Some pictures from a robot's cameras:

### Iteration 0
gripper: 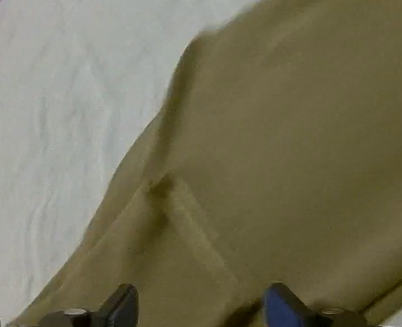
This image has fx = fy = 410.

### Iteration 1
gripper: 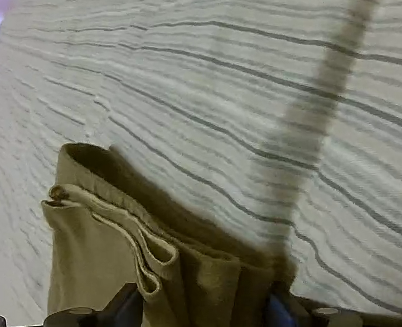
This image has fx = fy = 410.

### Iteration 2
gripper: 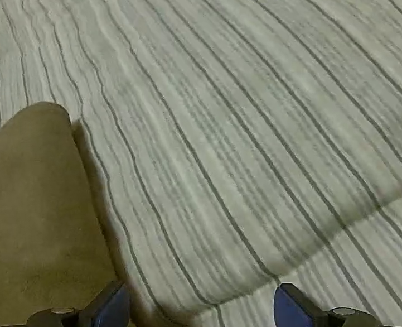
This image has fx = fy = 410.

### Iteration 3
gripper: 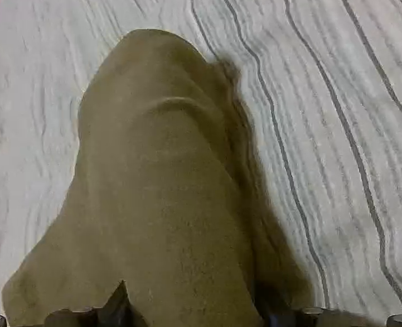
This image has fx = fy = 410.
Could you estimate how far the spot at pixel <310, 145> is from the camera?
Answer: roughly 6.6 inches
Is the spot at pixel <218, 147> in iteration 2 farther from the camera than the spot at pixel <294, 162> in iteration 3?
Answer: yes
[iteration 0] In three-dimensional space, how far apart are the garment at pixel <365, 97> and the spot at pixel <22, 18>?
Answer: roughly 35.2 inches
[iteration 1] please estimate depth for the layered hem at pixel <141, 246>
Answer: roughly 6.0 inches
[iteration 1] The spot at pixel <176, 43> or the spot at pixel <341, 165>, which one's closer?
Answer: the spot at pixel <341, 165>
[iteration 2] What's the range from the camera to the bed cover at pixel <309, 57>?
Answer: roughly 8.0 inches
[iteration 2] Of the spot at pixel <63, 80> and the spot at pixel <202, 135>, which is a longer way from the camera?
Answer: the spot at pixel <63, 80>
